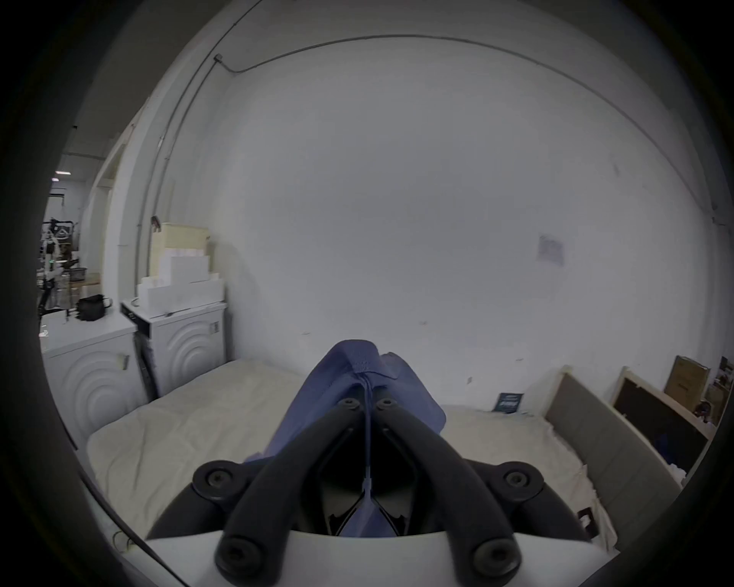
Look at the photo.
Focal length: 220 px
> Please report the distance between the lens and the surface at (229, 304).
134.7 cm
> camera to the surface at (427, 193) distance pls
101.1 cm
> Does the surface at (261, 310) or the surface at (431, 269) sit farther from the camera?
The surface at (261, 310)
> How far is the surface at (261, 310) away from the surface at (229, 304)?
31.1 cm
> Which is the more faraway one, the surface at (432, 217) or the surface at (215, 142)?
The surface at (215, 142)
